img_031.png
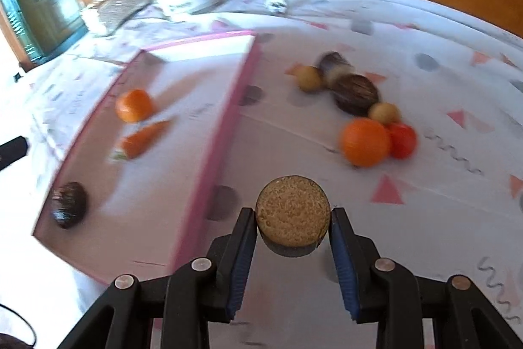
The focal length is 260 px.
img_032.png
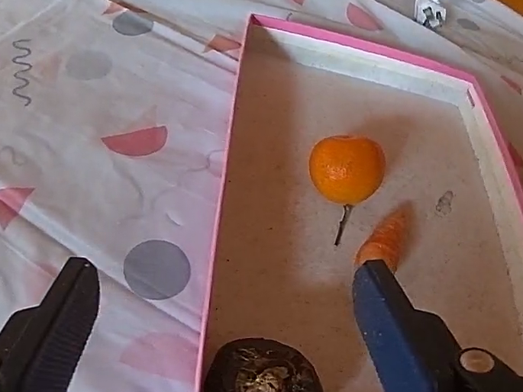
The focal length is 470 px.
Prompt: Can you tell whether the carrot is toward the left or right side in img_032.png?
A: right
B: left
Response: A

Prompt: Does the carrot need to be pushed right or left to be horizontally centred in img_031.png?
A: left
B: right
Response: B

